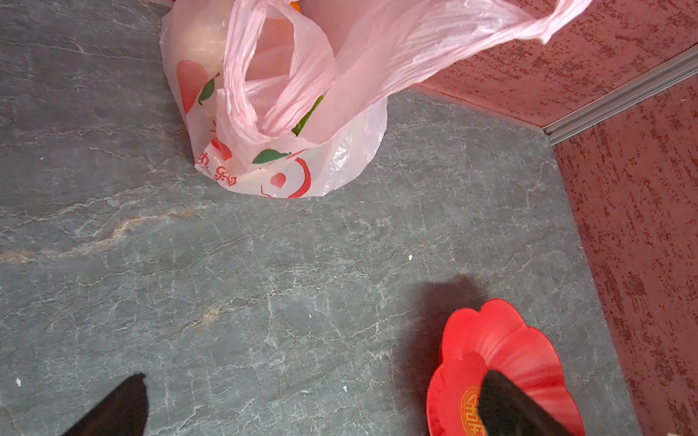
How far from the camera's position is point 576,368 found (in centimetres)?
59.2

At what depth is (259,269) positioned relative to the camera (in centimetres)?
35.6

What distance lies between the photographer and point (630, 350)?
28.11 inches

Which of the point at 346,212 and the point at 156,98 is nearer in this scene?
the point at 156,98

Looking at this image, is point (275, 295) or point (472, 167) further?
point (472, 167)

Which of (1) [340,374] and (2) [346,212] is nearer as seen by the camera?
(1) [340,374]

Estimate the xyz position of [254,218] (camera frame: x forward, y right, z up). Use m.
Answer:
(0.369, -0.107, 0.000)

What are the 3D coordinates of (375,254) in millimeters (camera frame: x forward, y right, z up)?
(445, 31, -43)

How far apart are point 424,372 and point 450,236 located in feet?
0.623

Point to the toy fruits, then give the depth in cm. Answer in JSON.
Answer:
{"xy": [202, 36], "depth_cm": 31.5}

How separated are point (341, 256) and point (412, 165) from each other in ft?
0.653

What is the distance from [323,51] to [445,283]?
0.348 metres

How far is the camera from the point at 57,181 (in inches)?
10.93

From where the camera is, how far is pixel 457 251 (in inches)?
20.81

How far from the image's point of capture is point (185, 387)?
0.955 feet

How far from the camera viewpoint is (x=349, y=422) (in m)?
0.364

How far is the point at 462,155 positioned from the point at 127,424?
1.988 ft

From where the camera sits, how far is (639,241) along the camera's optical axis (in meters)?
0.711
